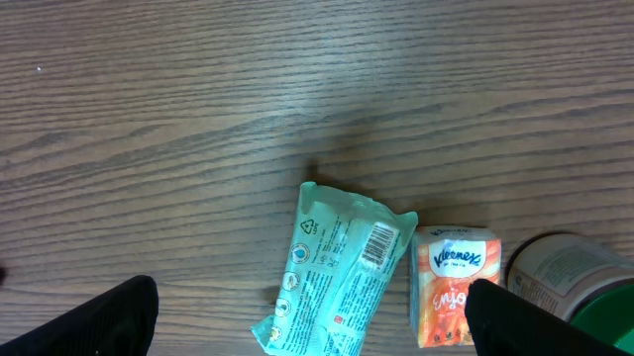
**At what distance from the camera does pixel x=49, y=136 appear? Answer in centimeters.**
22.8

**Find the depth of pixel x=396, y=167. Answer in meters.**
0.212

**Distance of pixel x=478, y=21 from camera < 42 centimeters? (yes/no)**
Yes.

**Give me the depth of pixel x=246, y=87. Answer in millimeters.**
209

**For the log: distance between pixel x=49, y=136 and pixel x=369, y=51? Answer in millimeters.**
231

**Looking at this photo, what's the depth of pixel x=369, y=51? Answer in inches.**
7.8

